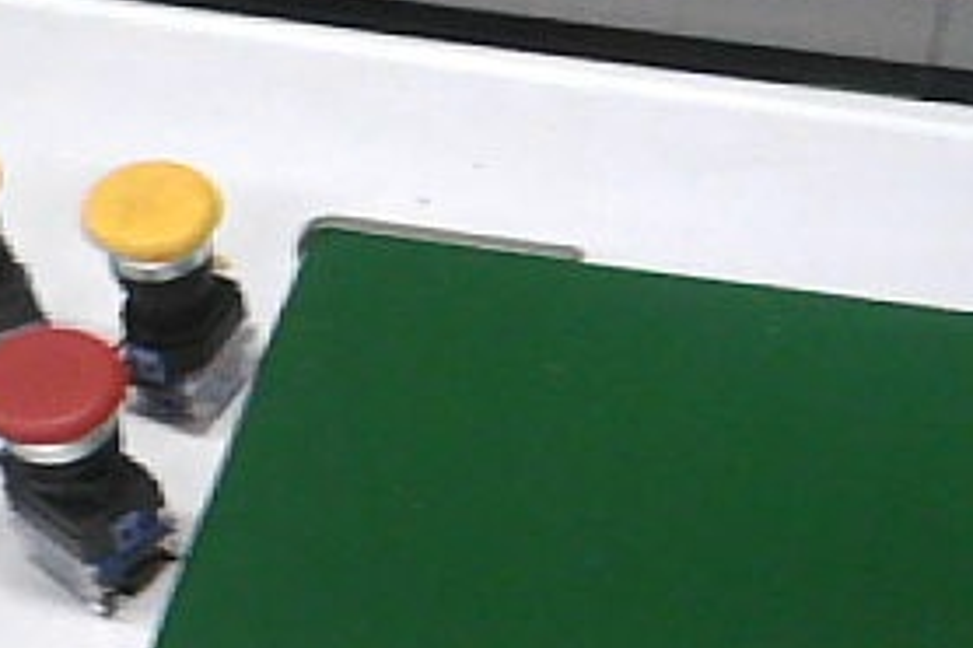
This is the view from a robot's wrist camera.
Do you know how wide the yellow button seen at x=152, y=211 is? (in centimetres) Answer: Just about 3.7 centimetres.
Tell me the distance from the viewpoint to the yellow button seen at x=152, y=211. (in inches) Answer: Maybe 18.5 inches.
